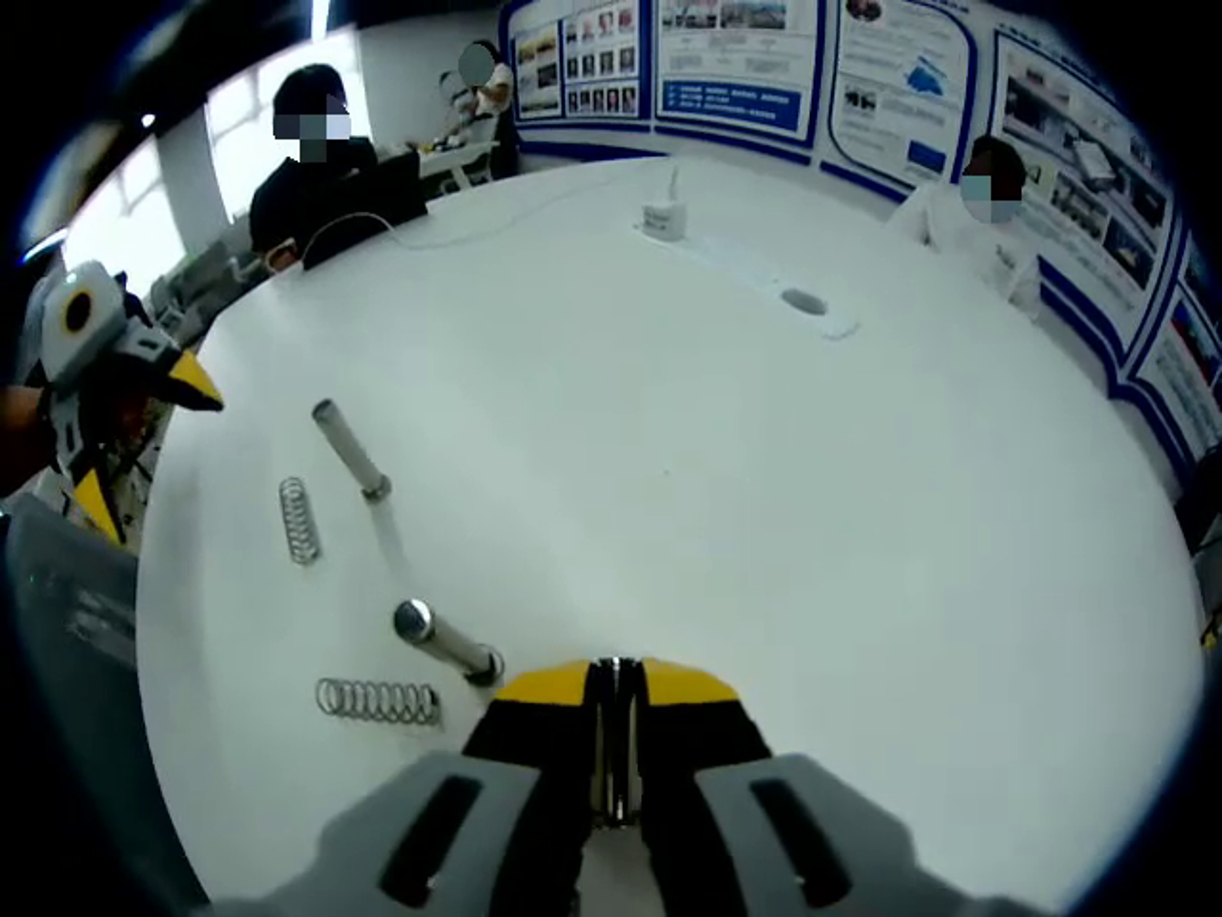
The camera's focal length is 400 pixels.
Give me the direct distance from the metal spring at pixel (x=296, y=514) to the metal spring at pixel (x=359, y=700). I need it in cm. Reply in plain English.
Straight line: 10.1 centimeters.
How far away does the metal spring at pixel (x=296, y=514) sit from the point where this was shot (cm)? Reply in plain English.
The metal spring at pixel (x=296, y=514) sits about 15.7 centimeters away.
